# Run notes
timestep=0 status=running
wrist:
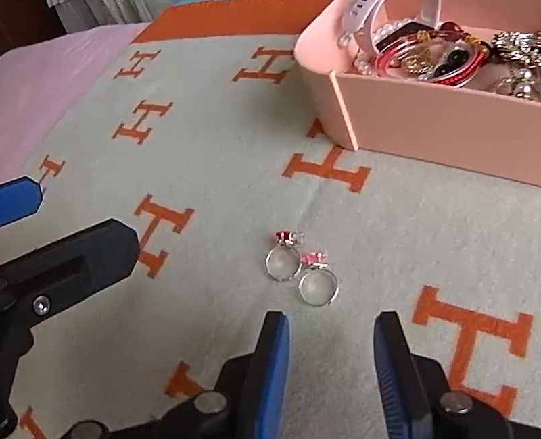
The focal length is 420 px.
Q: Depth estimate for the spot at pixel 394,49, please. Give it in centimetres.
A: Around 21.6 centimeters
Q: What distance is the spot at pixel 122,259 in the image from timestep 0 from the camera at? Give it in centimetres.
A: Around 12.1 centimeters
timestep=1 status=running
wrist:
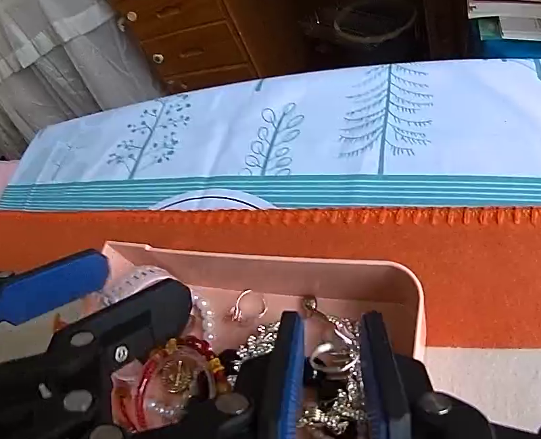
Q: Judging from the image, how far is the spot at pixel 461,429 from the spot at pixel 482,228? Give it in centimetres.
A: Around 16.0 centimeters
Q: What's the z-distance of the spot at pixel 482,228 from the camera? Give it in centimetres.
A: Around 19.9 centimeters
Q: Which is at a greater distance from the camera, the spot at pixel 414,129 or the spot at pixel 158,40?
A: The spot at pixel 158,40
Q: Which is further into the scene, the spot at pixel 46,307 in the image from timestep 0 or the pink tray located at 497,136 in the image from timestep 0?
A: The pink tray located at 497,136 in the image from timestep 0
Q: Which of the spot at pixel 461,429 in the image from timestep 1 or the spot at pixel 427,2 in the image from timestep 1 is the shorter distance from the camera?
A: The spot at pixel 461,429 in the image from timestep 1
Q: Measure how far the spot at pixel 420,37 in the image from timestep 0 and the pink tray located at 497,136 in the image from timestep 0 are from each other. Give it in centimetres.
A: Around 10.1 centimeters
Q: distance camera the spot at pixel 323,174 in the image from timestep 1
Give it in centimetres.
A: Around 26.1 centimeters
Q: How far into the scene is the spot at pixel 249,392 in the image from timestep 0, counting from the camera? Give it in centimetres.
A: Around 8.5 centimeters
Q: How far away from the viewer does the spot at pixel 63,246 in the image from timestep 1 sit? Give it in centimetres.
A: Around 32.7 centimeters
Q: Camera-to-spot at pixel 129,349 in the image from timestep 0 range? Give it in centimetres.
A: Around 18.7 centimeters
